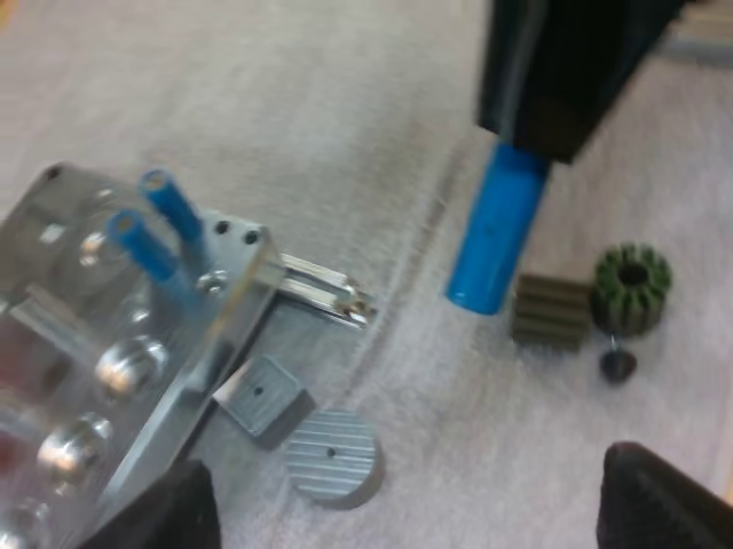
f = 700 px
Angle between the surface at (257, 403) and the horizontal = 1°
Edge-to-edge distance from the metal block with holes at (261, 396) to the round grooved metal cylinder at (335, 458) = 13 mm
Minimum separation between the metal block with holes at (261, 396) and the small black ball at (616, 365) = 165 mm
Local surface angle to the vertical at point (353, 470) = 89°
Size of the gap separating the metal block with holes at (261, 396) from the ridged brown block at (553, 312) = 121 mm
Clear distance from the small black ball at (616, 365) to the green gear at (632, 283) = 11 mm
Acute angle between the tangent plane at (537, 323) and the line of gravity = 35°
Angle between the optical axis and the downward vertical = 32°
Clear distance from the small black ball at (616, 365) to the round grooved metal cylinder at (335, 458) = 129 mm
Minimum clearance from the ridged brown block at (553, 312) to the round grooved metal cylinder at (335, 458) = 96 mm
